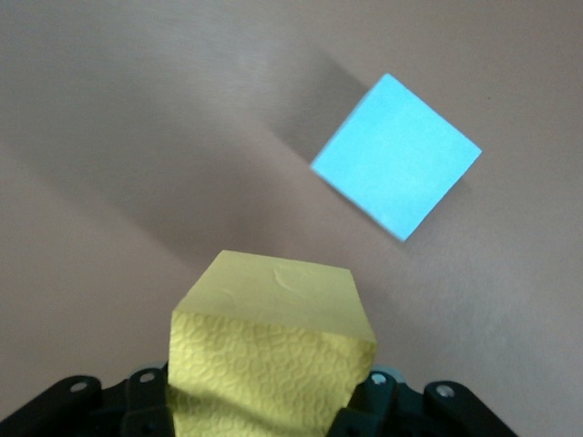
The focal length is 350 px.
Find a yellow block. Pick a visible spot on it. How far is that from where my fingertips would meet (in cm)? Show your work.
Where the fingertips would meet: pixel (272, 355), depth ~ 16.4 cm
Yellow block: pixel (274, 343), depth ~ 10.1 cm
Forward = object depth - fingertip depth = 10.1 - 16.4 = -6.3 cm
Right of the fingertips ~ 0.5 cm
Down from the fingertips ~ -2.7 cm
Straight-line distance = sqrt(forward**2 + right**2 + down**2) = sqrt((-6.3)**2 + 0.5**2 + (-2.7)**2) = 6.9 cm
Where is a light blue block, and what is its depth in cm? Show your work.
Pixel: (395, 157)
Opposite edges: (347, 118), (442, 197)
Apparent span = sqrt((442 - 347)**2 + (197 - 118)**2) = 124 px
Physical span ~ 6.0 cm
Distance from the camera = focal length * physical span / apparent span = 350 * 6.0 / 124 = 16.9 cm
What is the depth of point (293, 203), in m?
0.239
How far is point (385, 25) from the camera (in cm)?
21.8
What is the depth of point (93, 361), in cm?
26.6
